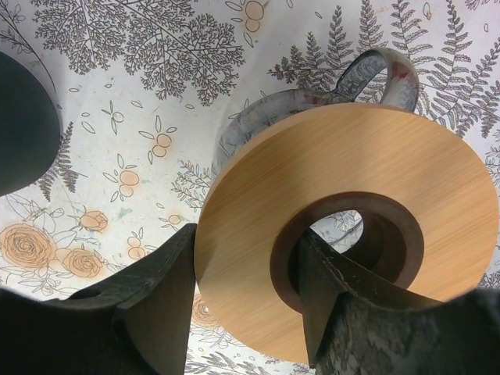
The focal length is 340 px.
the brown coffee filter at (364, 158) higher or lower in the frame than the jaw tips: higher
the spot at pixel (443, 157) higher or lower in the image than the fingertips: higher
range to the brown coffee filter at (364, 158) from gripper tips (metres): 0.060
